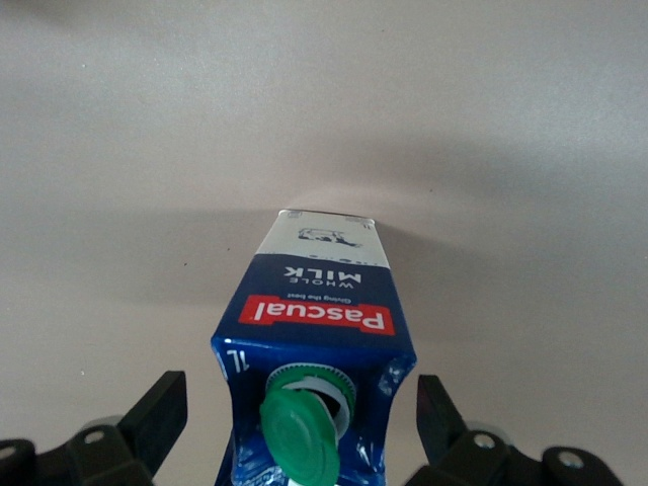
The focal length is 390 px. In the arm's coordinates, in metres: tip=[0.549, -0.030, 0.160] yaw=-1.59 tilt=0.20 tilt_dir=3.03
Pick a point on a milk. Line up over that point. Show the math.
Milk: at (322, 303)
Where the gripper would land: (302, 395)
Error right in the picture ≈ 0.009 m
Error up in the picture ≈ 0.039 m
Picture right, in the arm's axes = (cos(yaw), sin(yaw)) = (cos(-1.59), sin(-1.59)) = (-0.019, -1.000)
Picture up, in the arm's axes = (-sin(yaw), cos(yaw)) = (1.000, -0.019)
Move = error right × picture right + error up × picture up = 0.009 × (-0.019, -1.000) + 0.039 × (1.000, -0.019) = (0.039, -0.010) m
New position = tip + move = (0.549, -0.030) + (0.039, -0.010) = (0.588, -0.040) m
Length of the move = √(0.039² + (-0.010)²) = 0.040 m
Lined up to begin with (within 0.02 m)? 0.040 ≥ 0.02, so no
